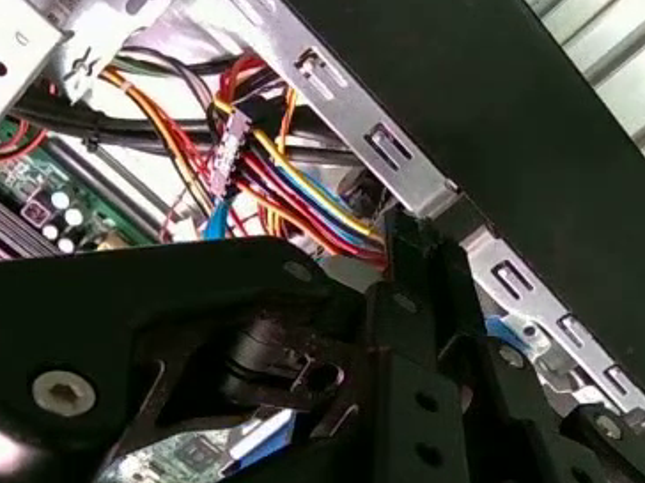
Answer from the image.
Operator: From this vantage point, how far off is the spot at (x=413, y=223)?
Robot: 16.0 centimetres
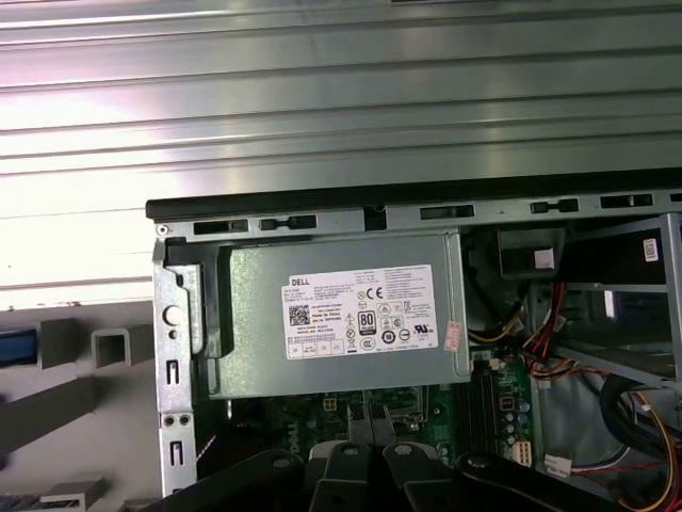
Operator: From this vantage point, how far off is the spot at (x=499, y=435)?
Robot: 34.7 centimetres
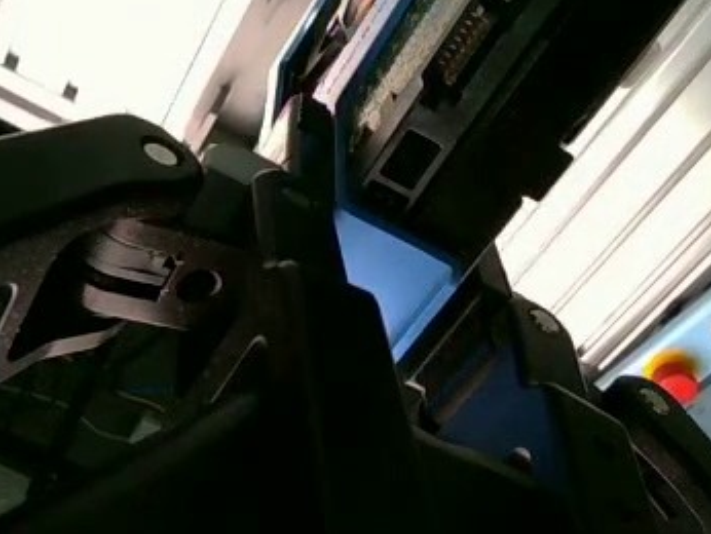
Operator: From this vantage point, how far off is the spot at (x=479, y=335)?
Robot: 13.2 centimetres
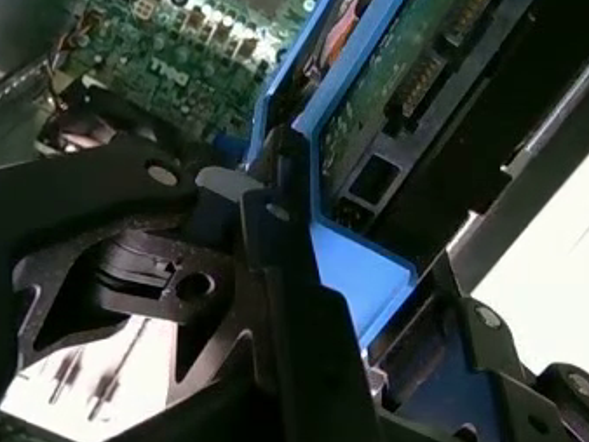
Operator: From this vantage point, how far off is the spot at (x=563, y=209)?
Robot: 50.6 centimetres
